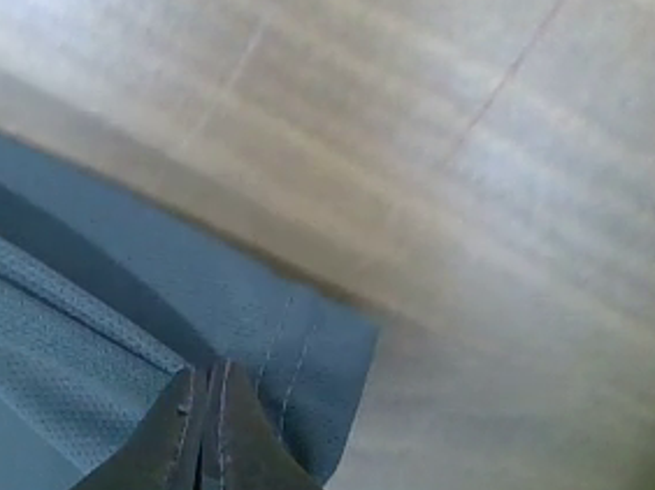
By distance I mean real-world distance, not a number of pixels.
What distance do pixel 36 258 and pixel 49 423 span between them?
1.40 inches

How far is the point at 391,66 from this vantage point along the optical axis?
18.8 centimetres

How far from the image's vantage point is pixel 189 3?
0.185 meters

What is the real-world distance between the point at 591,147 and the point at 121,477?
129 millimetres

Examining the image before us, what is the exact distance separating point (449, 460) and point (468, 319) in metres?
0.032

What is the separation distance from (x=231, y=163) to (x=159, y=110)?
0.73 inches

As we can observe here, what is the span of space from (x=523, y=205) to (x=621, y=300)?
2.9cm

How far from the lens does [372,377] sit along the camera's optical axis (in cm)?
19.9

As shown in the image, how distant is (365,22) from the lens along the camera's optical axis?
18.6 cm

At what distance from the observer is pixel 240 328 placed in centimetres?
19.1

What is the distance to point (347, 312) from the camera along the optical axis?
195 millimetres

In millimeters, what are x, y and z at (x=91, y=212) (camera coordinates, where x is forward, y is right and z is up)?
(190, -50, 7)

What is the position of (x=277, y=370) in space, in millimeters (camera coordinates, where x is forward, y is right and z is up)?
(192, -11, -26)

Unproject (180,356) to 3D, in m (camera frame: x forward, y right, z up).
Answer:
(0.188, -0.031, -0.023)

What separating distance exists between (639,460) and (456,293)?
0.179ft

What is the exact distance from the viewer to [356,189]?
0.631ft

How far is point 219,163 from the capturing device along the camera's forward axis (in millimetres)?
191

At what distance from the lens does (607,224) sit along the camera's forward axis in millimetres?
194
